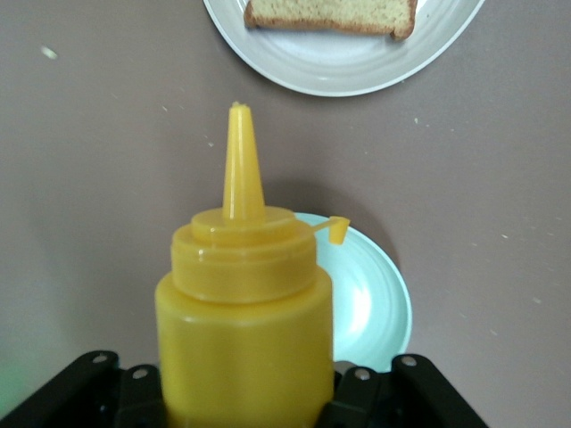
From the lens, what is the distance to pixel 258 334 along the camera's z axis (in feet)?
0.26

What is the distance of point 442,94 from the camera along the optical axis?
25.7 cm

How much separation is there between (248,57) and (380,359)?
281 millimetres

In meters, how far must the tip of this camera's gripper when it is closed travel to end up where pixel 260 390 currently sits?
0.09

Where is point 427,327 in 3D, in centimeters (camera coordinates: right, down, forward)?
(13.0, 10.5, 32.0)

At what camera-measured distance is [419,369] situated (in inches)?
3.95

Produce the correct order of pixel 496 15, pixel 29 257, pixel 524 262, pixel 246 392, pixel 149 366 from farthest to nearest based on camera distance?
pixel 29 257, pixel 524 262, pixel 496 15, pixel 149 366, pixel 246 392

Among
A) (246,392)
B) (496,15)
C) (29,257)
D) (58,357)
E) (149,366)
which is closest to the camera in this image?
(246,392)

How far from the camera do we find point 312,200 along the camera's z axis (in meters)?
0.30

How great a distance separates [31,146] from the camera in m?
0.32

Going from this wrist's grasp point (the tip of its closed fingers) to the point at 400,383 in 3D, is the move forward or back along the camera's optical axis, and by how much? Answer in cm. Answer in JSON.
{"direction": "back", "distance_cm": 6.4}

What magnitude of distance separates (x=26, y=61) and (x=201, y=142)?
16.9cm

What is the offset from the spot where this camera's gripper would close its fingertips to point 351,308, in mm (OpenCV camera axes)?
(70, 26, 155)

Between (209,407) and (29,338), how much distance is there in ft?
1.46

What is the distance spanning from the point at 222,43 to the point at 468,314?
314 millimetres

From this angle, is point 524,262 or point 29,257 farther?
point 29,257

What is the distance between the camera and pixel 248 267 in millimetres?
77

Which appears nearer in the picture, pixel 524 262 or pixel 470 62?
pixel 470 62

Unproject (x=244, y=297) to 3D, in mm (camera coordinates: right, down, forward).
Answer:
(-10, 18, 77)

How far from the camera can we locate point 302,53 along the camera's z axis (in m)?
0.26

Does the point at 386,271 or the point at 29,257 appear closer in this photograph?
the point at 386,271

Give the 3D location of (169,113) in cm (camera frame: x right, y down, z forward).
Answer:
(-10.1, -8.7, 29.4)

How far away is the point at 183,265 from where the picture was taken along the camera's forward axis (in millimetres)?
80

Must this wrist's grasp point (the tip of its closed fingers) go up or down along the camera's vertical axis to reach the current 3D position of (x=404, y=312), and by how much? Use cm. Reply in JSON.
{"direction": "down", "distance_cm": 2.3}

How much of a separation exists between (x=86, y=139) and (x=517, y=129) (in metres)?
0.36

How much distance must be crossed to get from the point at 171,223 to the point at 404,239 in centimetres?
21.3

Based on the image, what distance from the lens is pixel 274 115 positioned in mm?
281
